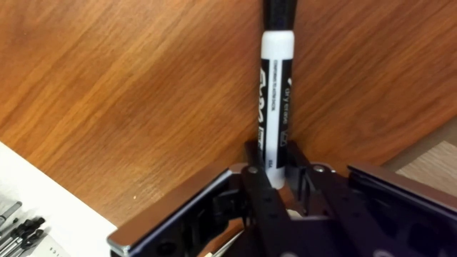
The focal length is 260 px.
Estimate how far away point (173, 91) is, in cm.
15.5
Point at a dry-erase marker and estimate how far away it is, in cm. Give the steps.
Location: (278, 38)
Edge pixels: (259, 92), (289, 94)
Size in the image = √((289 − 259)² + (94 − 92)²) = 30 px
Physical size ≈ 1.6 cm
Depth = focal length × physical size ÷ size in the image = 260 × 1.6 ÷ 30 = 13.9 cm
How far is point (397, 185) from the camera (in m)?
0.112
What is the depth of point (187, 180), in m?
0.117
